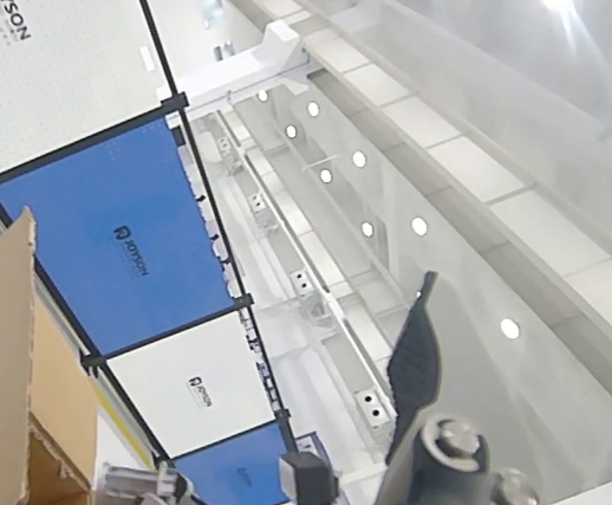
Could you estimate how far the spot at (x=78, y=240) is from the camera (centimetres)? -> 306.0 centimetres
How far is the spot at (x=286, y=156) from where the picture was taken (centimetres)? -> 822.3 centimetres
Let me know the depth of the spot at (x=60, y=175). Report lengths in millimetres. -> 2742 millimetres
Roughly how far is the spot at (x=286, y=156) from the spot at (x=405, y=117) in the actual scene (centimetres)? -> 195.1 centimetres
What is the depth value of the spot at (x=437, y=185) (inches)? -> 279.6 inches
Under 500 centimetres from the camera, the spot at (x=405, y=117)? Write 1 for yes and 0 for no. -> 0
